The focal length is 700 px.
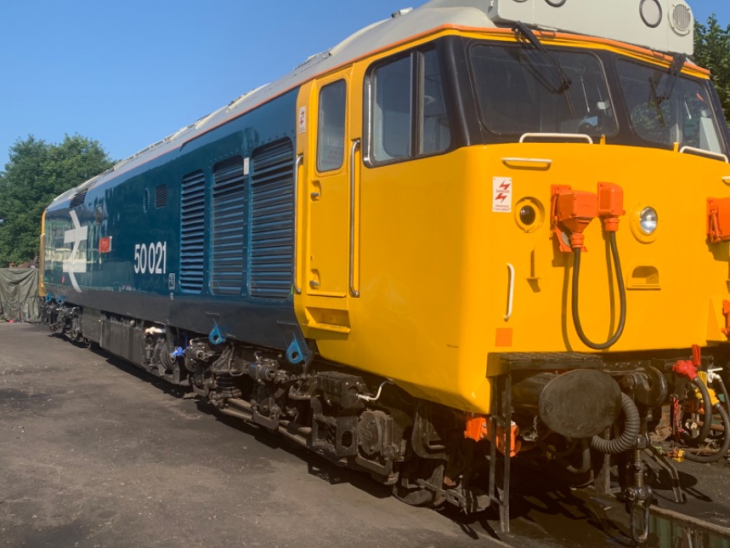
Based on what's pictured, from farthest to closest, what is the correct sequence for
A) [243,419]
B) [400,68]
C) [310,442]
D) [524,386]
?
[243,419] > [310,442] > [400,68] > [524,386]

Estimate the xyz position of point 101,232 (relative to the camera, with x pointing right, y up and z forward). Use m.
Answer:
(-4.56, 0.72, 12.18)

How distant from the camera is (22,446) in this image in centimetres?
731

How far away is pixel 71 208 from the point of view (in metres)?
14.7

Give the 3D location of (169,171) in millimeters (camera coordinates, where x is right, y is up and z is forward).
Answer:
(-2476, 1299, 8872)

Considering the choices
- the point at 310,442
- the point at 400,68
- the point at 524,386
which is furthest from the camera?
the point at 310,442

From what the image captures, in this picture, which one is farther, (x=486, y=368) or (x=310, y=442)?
(x=310, y=442)

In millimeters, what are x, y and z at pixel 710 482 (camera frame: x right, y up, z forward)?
(3036, -1832, 6249)

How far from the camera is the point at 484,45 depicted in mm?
4380

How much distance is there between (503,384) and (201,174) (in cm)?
487

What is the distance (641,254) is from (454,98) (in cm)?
150

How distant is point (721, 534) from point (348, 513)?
2.65 metres

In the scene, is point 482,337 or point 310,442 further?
point 310,442

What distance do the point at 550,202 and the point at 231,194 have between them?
12.6 feet

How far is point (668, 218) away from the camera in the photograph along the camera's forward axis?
4392 mm

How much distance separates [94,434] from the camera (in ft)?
25.7

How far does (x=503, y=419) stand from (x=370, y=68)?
2.54 metres

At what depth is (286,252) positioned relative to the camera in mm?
5754

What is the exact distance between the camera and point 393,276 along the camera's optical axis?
4539 mm

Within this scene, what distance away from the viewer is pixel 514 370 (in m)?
4.03

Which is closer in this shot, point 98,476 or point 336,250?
point 336,250

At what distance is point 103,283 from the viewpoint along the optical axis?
12004mm

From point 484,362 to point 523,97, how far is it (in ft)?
5.55
